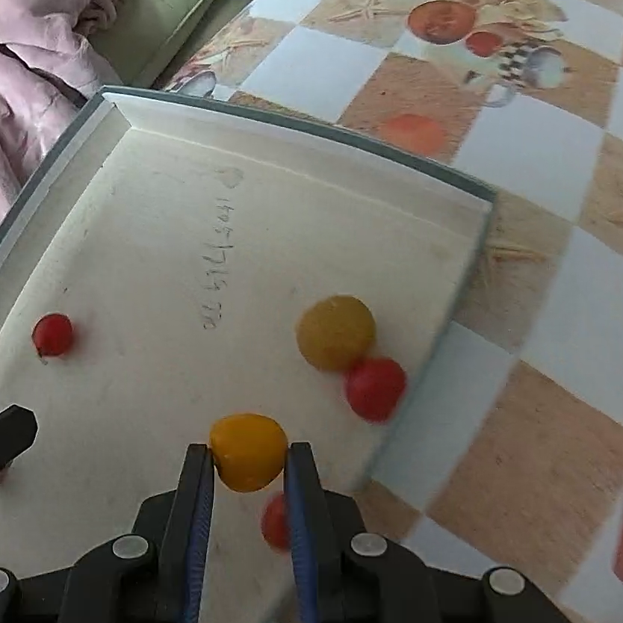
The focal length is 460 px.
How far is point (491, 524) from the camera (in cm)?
13.5
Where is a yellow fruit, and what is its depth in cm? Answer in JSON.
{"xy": [335, 332], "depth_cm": 15.1}
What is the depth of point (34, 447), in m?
0.206
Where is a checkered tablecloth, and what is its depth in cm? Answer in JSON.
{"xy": [541, 147], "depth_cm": 16.6}
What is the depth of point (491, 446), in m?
0.144
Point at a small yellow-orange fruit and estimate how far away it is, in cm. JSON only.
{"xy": [248, 450], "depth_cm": 11.6}
